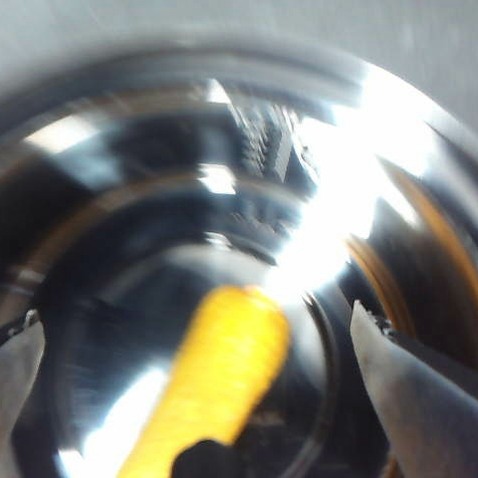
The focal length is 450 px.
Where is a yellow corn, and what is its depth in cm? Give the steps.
Location: (218, 389)
Edges: (169, 375), (250, 415)
Size in pixels = √((250 − 169)² + (415 − 375)²) = 90 px
True size ≈ 3.5 cm
Depth = focal length × true size ÷ size in pixels = 450 × 3.5 ÷ 90 = 17.5 cm
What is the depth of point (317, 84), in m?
0.16
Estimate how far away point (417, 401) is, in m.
0.10
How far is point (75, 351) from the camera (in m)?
0.23
